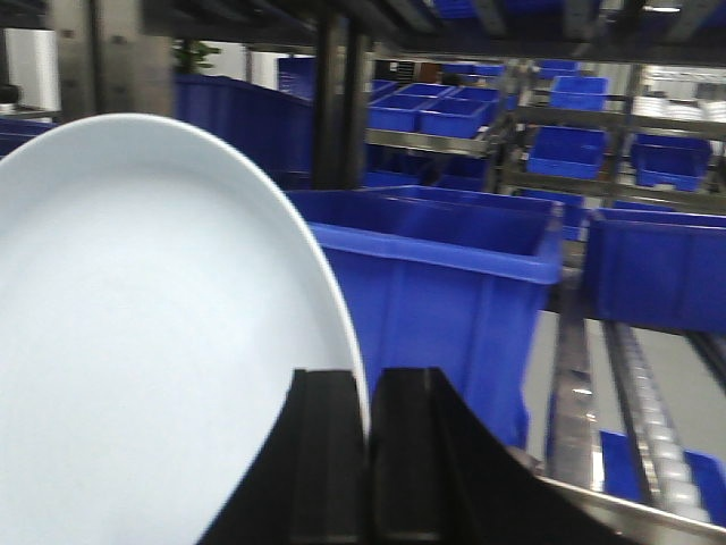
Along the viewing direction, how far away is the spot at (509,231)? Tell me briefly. Approximately 835mm.
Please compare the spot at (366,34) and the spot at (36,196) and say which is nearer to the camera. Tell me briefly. Going with the spot at (36,196).
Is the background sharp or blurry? Somewhat blurry
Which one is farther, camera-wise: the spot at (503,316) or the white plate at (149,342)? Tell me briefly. The spot at (503,316), it's more distant.
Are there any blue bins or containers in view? Yes, several
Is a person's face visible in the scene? No
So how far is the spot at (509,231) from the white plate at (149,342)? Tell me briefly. Roughly 723mm.
